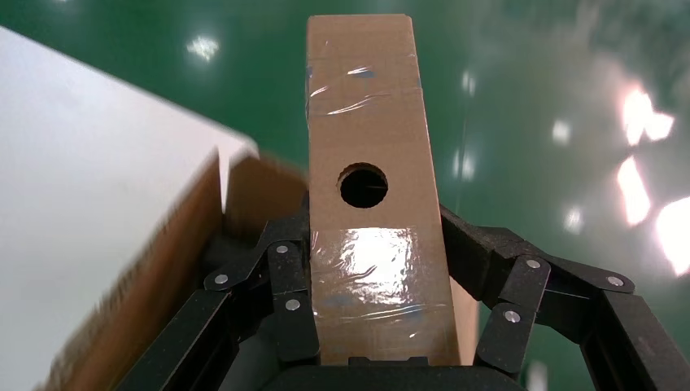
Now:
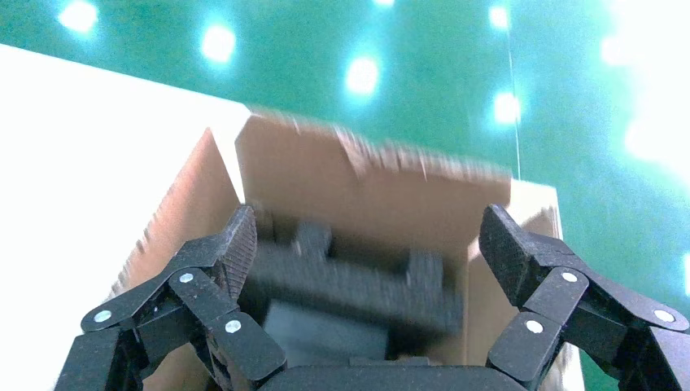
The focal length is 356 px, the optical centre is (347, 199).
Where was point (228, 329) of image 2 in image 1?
on the gripper
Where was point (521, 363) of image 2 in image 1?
on the gripper
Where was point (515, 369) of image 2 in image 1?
on the gripper
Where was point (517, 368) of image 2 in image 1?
on the gripper
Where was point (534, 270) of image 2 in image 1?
on the gripper
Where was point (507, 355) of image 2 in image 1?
on the gripper
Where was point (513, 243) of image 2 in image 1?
on the gripper
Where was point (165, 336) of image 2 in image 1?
on the gripper
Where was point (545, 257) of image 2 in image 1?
on the gripper
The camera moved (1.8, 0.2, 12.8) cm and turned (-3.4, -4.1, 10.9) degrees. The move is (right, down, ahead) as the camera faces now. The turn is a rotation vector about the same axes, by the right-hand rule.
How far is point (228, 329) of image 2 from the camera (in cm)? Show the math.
Match in image 1: it moves with the camera, so can't triangulate
Depth ≈ 7.9 cm
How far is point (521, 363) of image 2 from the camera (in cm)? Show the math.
Match in image 1: it moves with the camera, so can't triangulate
Depth ≈ 6.9 cm
